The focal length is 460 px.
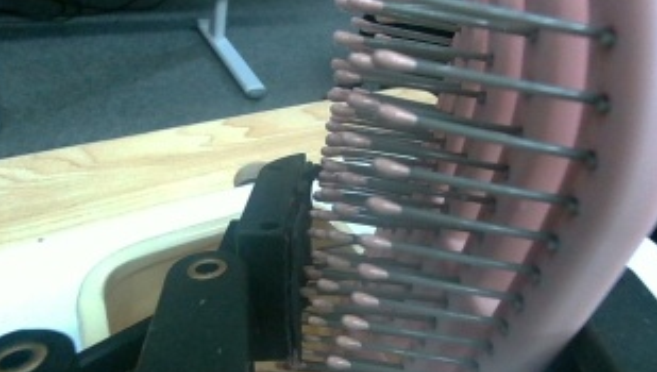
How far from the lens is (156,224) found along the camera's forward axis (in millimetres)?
275

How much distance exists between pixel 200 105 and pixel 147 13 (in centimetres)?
59.3

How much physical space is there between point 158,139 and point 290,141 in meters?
0.11

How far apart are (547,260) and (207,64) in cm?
161.3

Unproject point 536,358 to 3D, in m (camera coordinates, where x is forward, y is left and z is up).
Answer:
(0.067, -0.031, -0.025)

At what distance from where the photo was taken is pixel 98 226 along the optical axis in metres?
0.26

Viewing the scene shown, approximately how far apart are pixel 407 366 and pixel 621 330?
0.112ft

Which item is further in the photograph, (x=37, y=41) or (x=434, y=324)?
(x=37, y=41)

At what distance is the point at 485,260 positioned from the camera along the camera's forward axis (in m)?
0.07

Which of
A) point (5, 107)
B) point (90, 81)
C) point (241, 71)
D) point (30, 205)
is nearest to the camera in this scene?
point (30, 205)

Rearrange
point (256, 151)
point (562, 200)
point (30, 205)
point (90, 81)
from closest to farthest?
1. point (562, 200)
2. point (30, 205)
3. point (256, 151)
4. point (90, 81)

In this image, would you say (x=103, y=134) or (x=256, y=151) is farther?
(x=103, y=134)

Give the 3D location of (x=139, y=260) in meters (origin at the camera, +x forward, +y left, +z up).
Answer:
(0.130, 0.053, -0.021)

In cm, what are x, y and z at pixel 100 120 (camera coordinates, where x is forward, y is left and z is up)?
(124.2, 61.6, 17.9)

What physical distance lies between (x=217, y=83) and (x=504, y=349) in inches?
59.58

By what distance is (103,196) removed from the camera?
305 millimetres

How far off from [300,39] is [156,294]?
6.021ft

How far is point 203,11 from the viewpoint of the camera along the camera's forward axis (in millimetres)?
1824

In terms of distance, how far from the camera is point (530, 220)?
6.2cm

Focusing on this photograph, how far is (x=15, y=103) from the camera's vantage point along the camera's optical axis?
1.21m

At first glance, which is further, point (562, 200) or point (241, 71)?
point (241, 71)

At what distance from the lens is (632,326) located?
0.202ft

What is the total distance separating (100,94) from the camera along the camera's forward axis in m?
1.32
